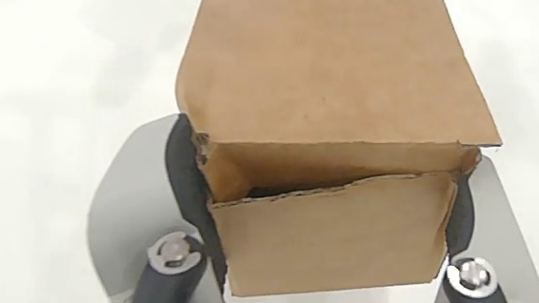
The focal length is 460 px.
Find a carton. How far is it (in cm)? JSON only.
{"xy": [331, 94], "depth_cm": 11.5}
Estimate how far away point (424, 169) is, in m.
0.112
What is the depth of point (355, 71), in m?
0.122
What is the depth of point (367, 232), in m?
0.126
